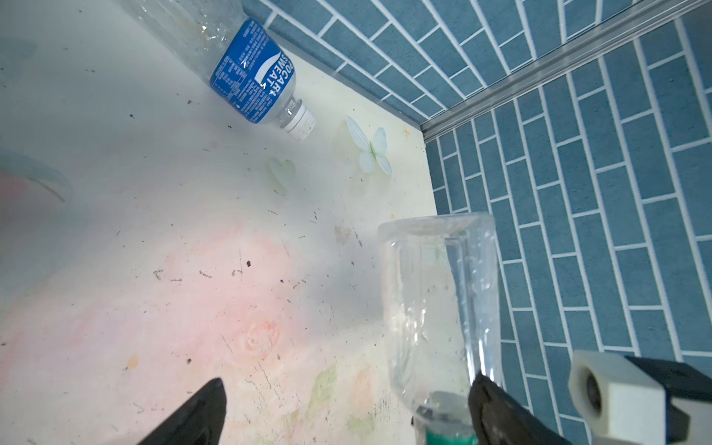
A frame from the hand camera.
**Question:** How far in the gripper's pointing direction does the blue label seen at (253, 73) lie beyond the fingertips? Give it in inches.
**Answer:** 7.0 in

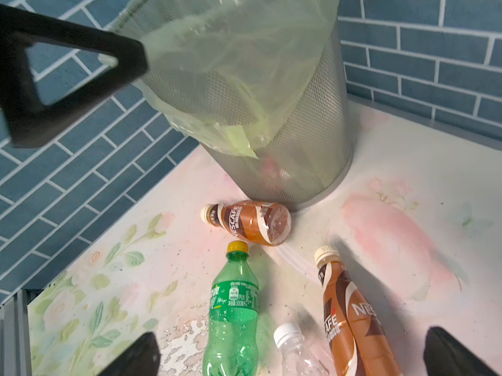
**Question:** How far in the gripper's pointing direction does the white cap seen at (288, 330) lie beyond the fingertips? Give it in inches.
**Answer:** 5.8 in

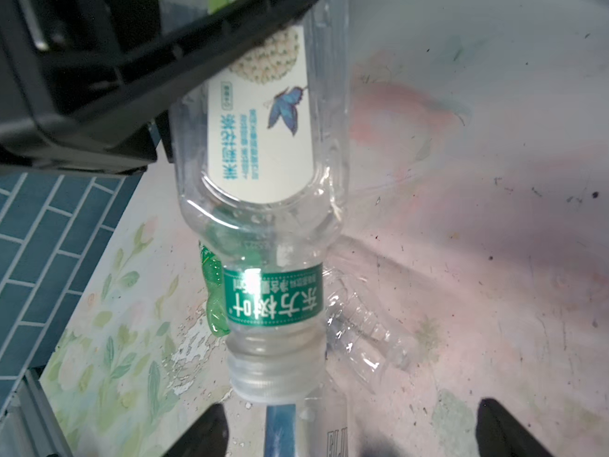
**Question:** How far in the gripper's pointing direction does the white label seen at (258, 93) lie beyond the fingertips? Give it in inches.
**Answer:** 1.8 in

